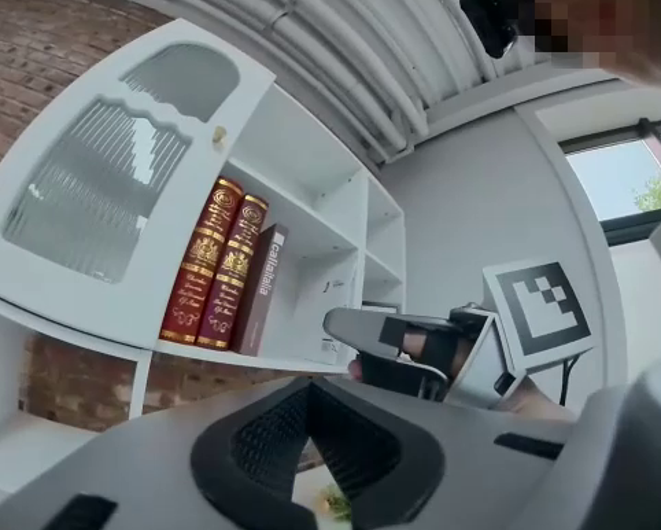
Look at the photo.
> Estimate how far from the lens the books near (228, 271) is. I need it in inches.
11.5 in
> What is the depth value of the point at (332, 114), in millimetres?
1139 mm
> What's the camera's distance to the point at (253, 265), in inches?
13.7 in
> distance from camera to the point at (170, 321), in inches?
8.5 in
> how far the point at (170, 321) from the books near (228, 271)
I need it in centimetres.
11.2 cm
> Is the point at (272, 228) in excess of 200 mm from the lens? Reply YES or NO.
YES
